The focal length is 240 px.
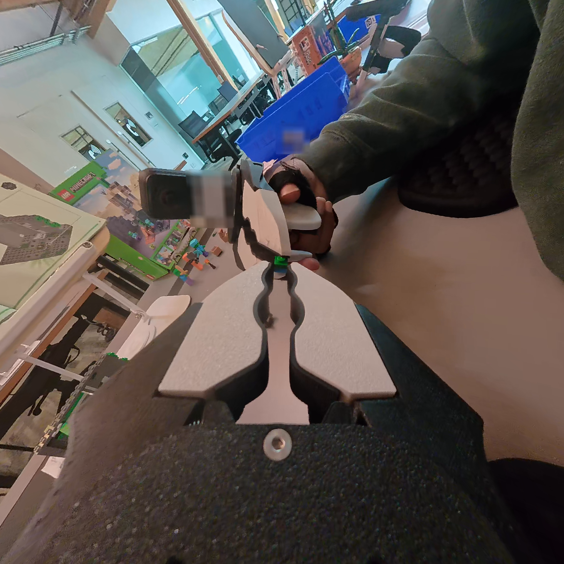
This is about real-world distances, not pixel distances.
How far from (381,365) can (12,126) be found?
577.5 centimetres

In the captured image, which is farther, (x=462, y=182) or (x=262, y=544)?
(x=462, y=182)

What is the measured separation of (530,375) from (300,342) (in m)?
0.153

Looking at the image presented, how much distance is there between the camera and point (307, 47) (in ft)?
2.680

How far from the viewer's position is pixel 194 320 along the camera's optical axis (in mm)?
85

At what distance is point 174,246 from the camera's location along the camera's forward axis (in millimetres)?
625

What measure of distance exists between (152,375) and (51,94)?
20.397 feet

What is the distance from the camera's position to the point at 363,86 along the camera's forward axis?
0.626 meters

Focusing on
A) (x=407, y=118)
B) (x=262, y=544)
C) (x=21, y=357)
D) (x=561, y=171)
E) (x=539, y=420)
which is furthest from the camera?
(x=21, y=357)

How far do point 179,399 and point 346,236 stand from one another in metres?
0.278

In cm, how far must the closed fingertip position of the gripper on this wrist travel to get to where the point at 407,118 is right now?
23.2

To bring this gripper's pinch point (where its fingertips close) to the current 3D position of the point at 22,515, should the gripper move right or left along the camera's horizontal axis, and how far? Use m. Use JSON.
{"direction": "left", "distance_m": 0.369}

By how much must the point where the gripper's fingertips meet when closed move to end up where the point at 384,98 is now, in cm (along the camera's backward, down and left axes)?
(-10.8, -18.6, -11.0)

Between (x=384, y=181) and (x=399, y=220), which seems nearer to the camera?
(x=399, y=220)

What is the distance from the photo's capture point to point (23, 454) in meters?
2.130

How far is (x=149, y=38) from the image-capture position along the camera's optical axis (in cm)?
474.7

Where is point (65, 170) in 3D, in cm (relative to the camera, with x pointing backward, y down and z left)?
(-396.4, -187.2, 362.4)

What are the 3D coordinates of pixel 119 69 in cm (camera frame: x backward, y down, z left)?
(-482.6, -432.9, 332.2)

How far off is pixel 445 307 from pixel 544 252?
0.068 metres

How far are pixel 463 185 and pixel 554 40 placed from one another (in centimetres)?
9.8

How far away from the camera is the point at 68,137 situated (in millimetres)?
4030

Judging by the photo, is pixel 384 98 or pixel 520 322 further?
pixel 384 98

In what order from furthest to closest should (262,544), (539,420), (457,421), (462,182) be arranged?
(462,182), (539,420), (457,421), (262,544)

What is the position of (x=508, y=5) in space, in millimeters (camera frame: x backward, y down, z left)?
(-183, -214, -175)

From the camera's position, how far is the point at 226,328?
8.3cm

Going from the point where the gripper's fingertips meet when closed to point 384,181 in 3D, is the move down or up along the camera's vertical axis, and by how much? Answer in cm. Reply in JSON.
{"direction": "up", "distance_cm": 13.0}

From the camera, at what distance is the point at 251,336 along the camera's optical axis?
7.9 cm
